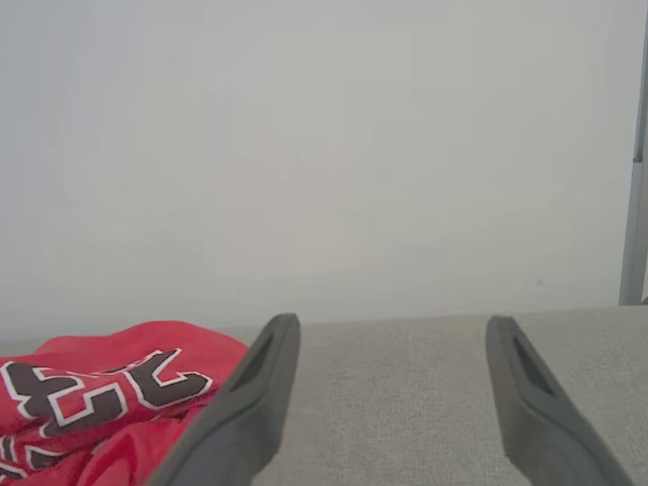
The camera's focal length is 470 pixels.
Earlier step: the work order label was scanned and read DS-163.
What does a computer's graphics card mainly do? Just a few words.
Renders images for display
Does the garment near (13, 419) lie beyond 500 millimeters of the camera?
no
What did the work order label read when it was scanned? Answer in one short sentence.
The work order label read DS-163.
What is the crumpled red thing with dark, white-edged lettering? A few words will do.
A piece of printed fabric, likely clothing
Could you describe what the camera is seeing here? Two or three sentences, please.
Two grey gripper fingers reach into view over a plain, speckled grey-beige surface. A crumpled piece of fabric with bold printed characters lies at the lower left. Behind it all is a pale, mostly blank wall-like background with a grey vertical strip at the right edge.
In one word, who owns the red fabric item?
Unknown; the photo can't show that.
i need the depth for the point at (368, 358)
about 384 millimeters
